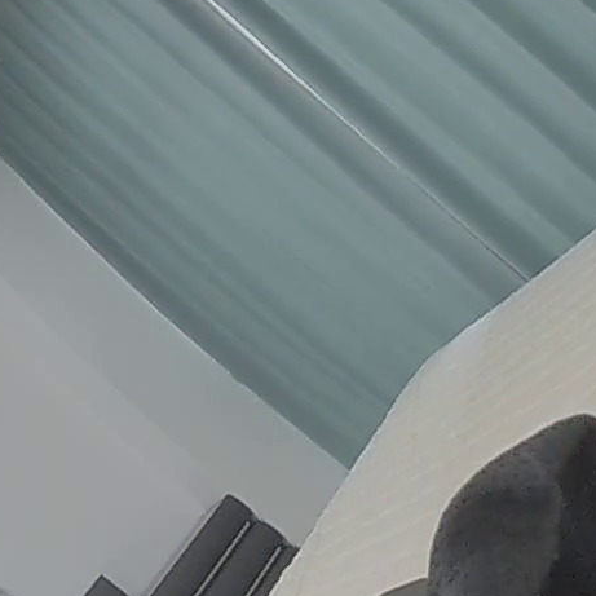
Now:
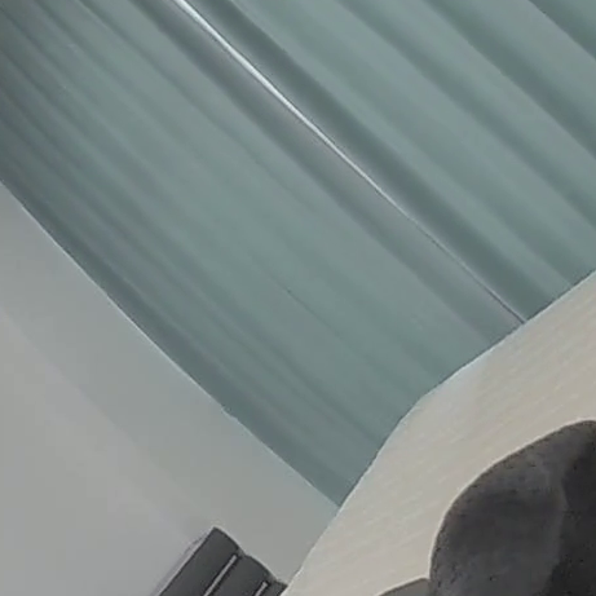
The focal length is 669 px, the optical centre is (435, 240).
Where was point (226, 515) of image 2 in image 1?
[239, 482]
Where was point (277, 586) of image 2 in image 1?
[290, 549]
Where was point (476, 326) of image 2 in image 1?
[480, 285]
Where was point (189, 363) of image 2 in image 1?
[197, 333]
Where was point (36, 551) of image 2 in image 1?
[52, 524]
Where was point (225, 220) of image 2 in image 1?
[228, 188]
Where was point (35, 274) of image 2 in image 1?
[41, 250]
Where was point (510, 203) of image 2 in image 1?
[512, 161]
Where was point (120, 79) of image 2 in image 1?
[118, 50]
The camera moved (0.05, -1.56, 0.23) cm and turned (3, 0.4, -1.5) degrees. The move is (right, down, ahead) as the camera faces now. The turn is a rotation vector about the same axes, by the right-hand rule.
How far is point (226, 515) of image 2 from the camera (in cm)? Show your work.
Match in image 1: (239, 482)
Lens distortion: too large to triangulate
Depth: about 286.8 cm
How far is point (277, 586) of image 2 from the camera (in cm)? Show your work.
Match in image 1: (290, 549)
Lens distortion: too large to triangulate
Depth: about 278.4 cm
